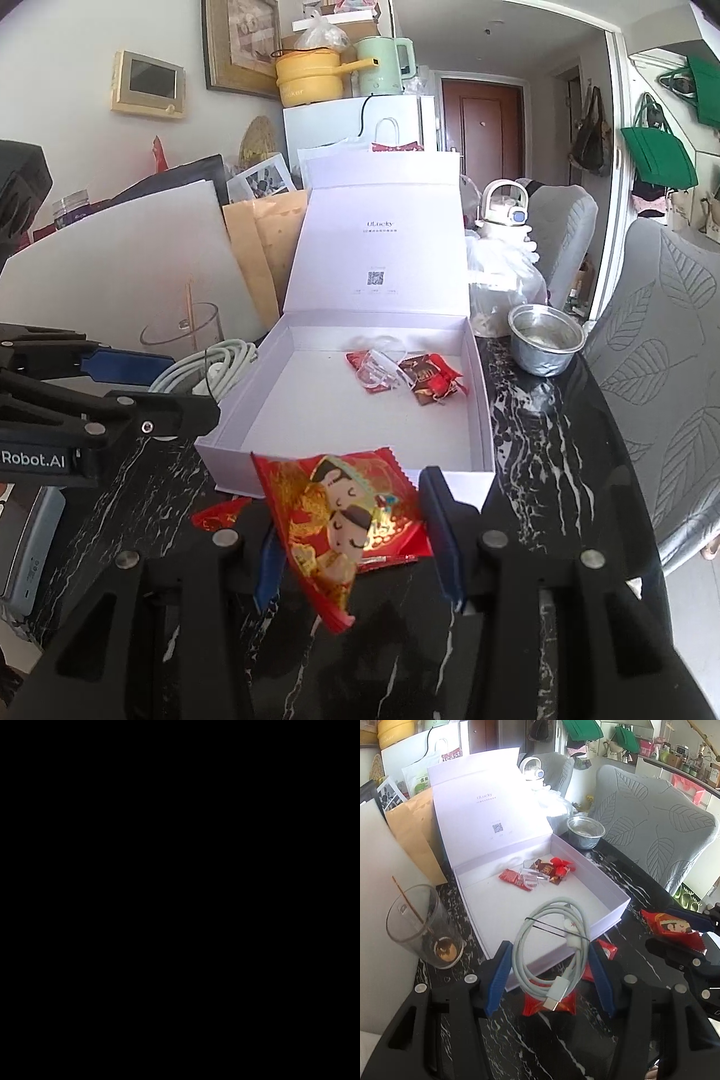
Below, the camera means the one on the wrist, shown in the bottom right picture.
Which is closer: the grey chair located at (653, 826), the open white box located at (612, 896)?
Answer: the open white box
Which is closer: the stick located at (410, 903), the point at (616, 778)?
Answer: the stick located at (410, 903)
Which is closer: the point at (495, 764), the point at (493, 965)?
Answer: the point at (493, 965)
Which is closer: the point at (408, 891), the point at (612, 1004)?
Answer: the point at (612, 1004)
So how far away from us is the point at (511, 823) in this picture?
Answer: 13.1 inches
